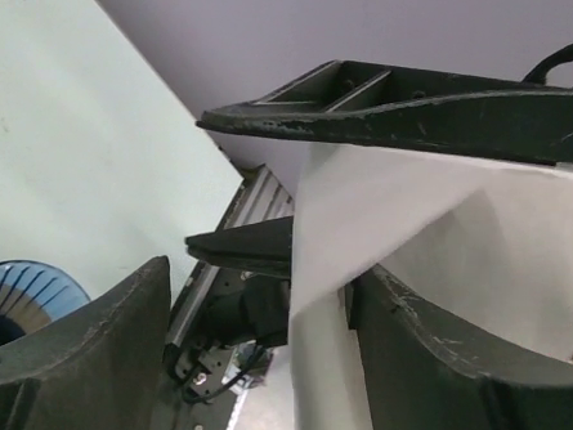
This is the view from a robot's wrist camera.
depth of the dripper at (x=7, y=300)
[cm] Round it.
About 30 centimeters.
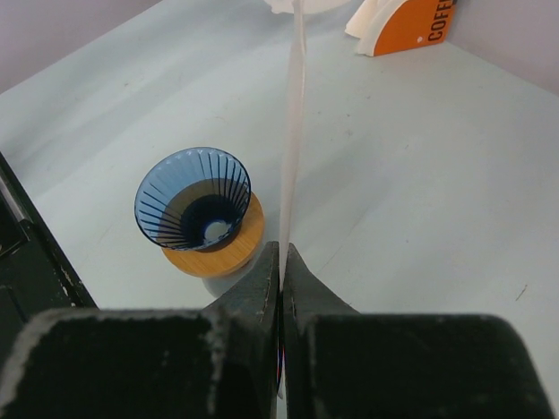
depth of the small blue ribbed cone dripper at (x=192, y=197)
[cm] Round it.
About 34 centimeters.
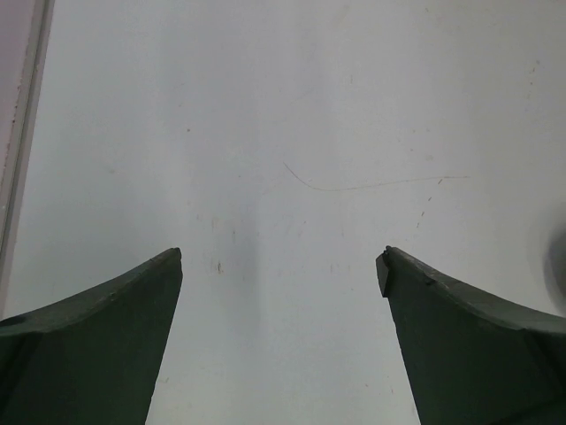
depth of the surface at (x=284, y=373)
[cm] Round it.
About 26 centimeters.
